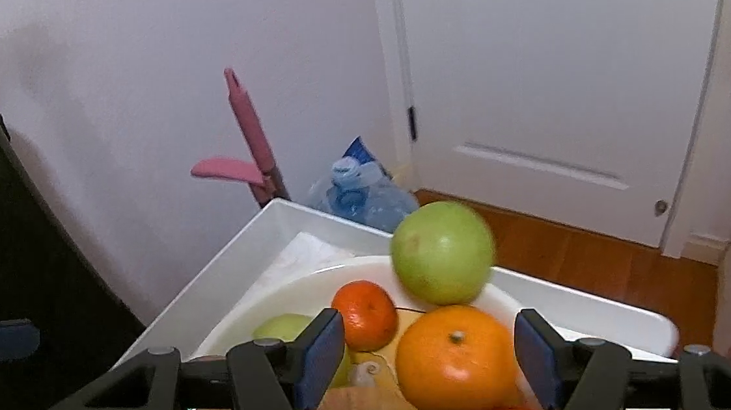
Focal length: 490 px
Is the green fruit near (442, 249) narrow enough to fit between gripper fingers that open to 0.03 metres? no
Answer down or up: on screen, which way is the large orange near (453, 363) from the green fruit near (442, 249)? down
